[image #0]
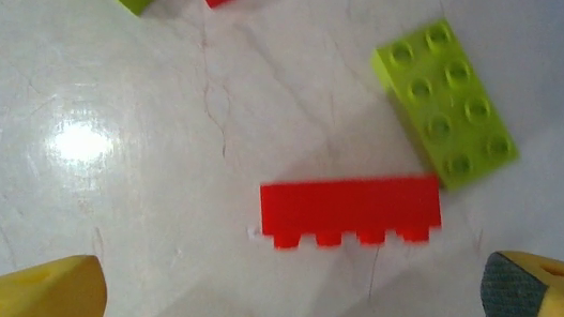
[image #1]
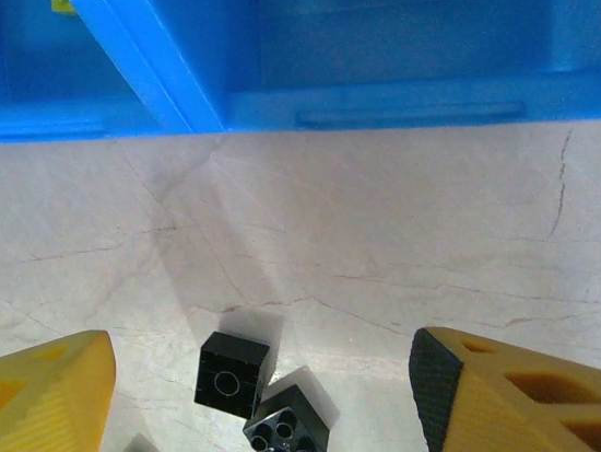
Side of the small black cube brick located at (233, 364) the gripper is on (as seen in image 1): right
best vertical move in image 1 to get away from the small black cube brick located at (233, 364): up
